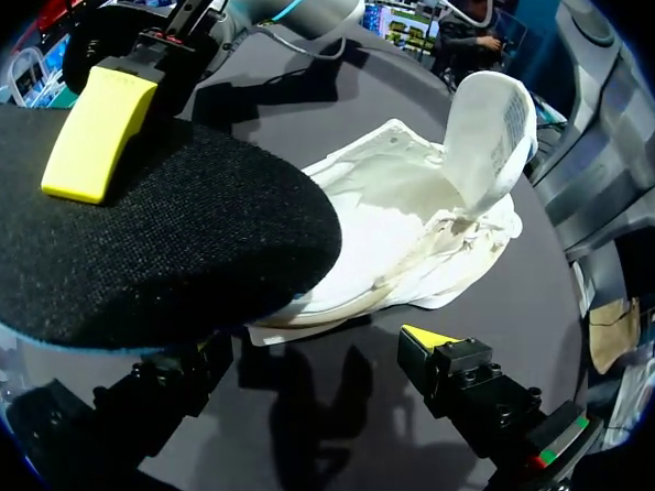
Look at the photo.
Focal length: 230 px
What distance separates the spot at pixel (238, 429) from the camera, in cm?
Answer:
About 13.5 centimeters
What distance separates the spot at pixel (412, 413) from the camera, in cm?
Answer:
About 15.0 centimeters
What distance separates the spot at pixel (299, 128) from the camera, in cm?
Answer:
About 26.5 centimeters
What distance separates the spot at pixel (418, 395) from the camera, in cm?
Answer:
About 15.6 centimeters
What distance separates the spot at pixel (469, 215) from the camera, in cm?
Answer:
About 9.6 centimeters
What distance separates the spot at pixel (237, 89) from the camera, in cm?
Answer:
About 30.2 centimeters
